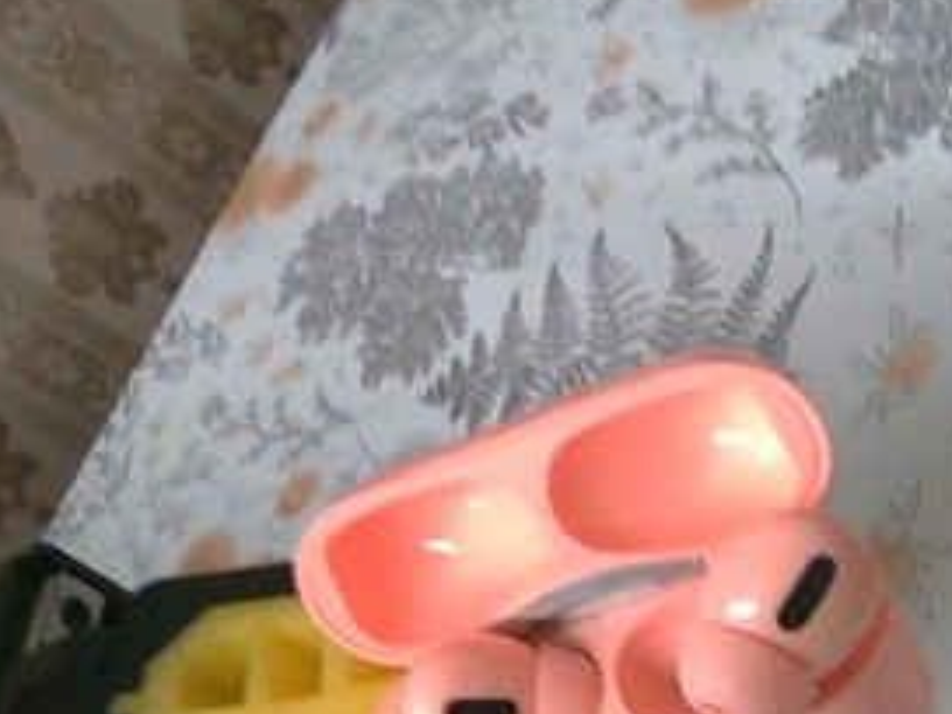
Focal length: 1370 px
If someone slid the earbud at <792, 596> over to the lid at <635, 474>, would it travel up or down in the frame? -> up
Which direction, right or left, gets the earbud at <792, 596> over to the lid at <635, 474>? -> left
Is the measured width of the earbud at <792, 596> above 1 in? Write 1 for yes and 0 for no. -> 0
